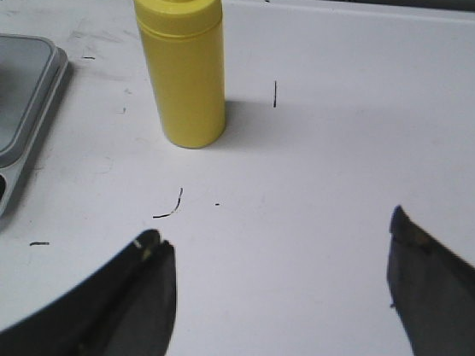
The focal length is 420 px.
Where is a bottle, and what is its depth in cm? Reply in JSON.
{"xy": [177, 2], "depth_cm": 28.1}
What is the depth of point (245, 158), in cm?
41.2
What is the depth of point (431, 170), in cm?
42.1
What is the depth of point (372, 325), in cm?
33.4
